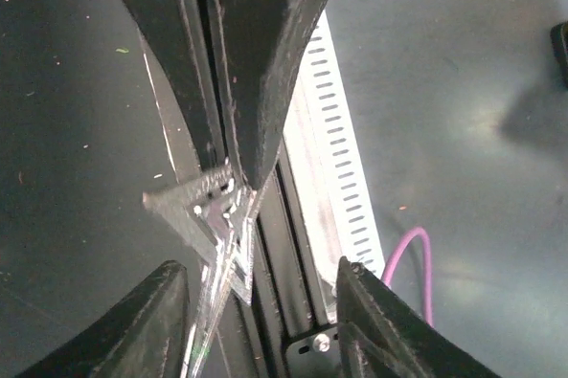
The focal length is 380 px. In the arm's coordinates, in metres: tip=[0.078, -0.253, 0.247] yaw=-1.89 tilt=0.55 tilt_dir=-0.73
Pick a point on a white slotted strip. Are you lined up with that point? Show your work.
White slotted strip: pixel (320, 98)
Going straight down, the gripper lands at: (201, 202)
Offset right in the picture ≈ 0.109 m
Offset up in the picture ≈ 0.097 m
Picture right, in the arm's axes = (cos(yaw), sin(yaw)) = (cos(-1.89), sin(-1.89)) = (-0.314, -0.949)
Picture up, in the arm's axes = (-sin(yaw), cos(yaw)) = (0.949, -0.314)
Move = offset right × picture right + offset up × picture up = 0.109 × (-0.314, -0.949) + 0.097 × (0.949, -0.314) = (0.058, -0.134) m
New position = tip + move = (0.078, -0.253) + (0.058, -0.134) = (0.136, -0.387) m
Length of the move = √(0.058² + (-0.134)²) = 0.146 m
Lined up (within 0.02 m)? 0.146 ≥ 0.02, so no
